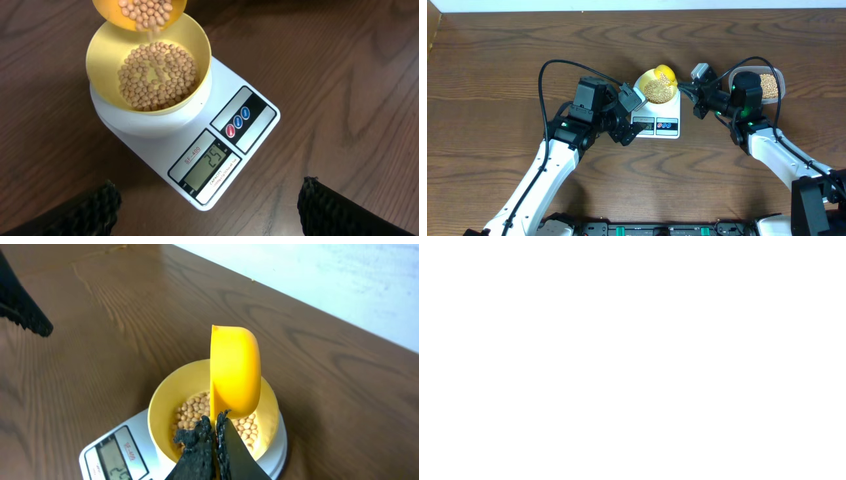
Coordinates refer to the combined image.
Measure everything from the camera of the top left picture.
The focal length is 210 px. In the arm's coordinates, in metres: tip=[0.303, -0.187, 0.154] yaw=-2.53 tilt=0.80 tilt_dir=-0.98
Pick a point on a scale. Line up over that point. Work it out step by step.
Scale: at (252, 134)
Going straight down, the gripper lands at: (207, 194)
Offset right in the picture ≈ 0.052 m
Offset up in the picture ≈ 0.069 m
Picture right, in the arm's axes = (cos(yaw), sin(yaw)) = (cos(-2.53), sin(-2.53)) = (-0.819, -0.574)
Picture up, in the arm's axes = (-sin(yaw), cos(yaw)) = (0.574, -0.819)
Move = offset right · picture right + offset up · picture up = 0.052 · (-0.819, -0.574) + 0.069 · (0.574, -0.819) = (-0.003, -0.086) m
New position = tip + move = (0.303, -0.187) + (-0.003, -0.086) = (0.300, -0.273) m
Length of the move = √((-0.003)² + (-0.086)²) = 0.086 m
Lined up before the move (within 0.02 m)? 0.086 ≥ 0.02, so no
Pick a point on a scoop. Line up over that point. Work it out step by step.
Scoop: at (141, 13)
Going straight down, the gripper lands at: (207, 194)
Offset right in the picture ≈ -0.055 m
Offset up in the picture ≈ 0.131 m
Picture right, in the arm's axes = (cos(yaw), sin(yaw)) = (cos(-2.53), sin(-2.53)) = (-0.819, -0.574)
Picture up, in the arm's axes = (-sin(yaw), cos(yaw)) = (0.574, -0.819)
Move = offset right · picture right + offset up · picture up = -0.055 · (-0.819, -0.574) + 0.131 · (0.574, -0.819) = (0.120, -0.076) m
New position = tip + move = (0.303, -0.187) + (0.120, -0.076) = (0.423, -0.263) m
Length of the move = √(0.120² + (-0.076)²) = 0.142 m
Lined up before the move (within 0.02 m)? 0.142 ≥ 0.02, so no
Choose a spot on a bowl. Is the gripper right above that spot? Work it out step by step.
Bowl: at (195, 45)
Going straight down, the gripper lands at: (207, 194)
Offset right in the picture ≈ -0.016 m
Offset up in the picture ≈ 0.153 m
Picture right, in the arm's axes = (cos(yaw), sin(yaw)) = (cos(-2.53), sin(-2.53)) = (-0.819, -0.574)
Picture up, in the arm's axes = (-sin(yaw), cos(yaw)) = (0.574, -0.819)
Move = offset right · picture right + offset up · picture up = -0.016 · (-0.819, -0.574) + 0.153 · (0.574, -0.819) = (0.101, -0.116) m
New position = tip + move = (0.303, -0.187) + (0.101, -0.116) = (0.404, -0.303) m
Length of the move = √(0.101² + (-0.116)²) = 0.154 m
Lined up (within 0.02 m)? 0.154 ≥ 0.02, so no
